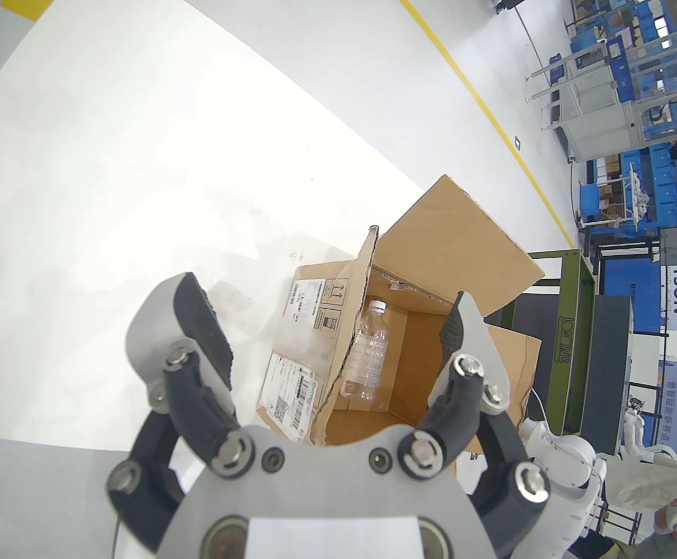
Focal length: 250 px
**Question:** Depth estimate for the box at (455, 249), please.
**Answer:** 0.31 m

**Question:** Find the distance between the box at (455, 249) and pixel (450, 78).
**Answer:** 2.23 m

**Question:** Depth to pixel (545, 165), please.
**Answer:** 3.01 m

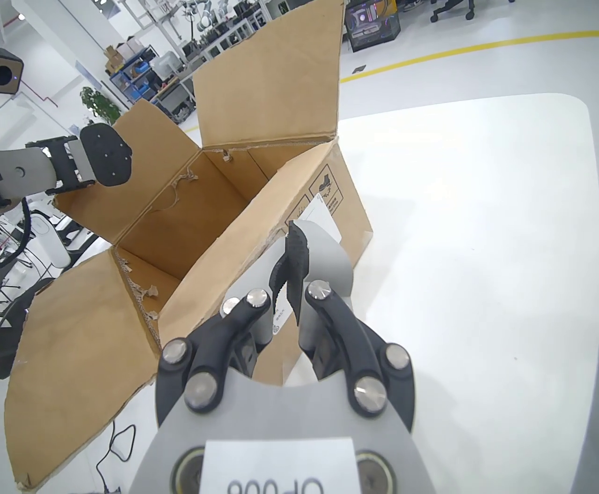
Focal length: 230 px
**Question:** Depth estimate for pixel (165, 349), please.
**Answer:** 0.07 m

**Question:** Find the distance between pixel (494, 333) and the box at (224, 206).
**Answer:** 0.45 m

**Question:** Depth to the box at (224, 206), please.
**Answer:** 0.46 m

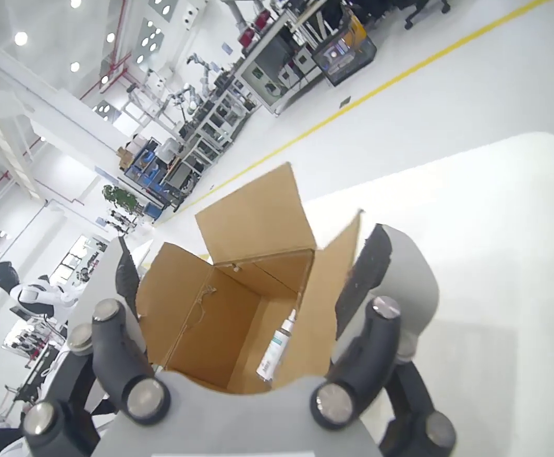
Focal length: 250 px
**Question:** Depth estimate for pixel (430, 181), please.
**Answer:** 0.46 m

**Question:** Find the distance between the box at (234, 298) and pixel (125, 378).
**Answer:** 0.53 m

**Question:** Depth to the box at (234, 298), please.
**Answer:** 0.57 m

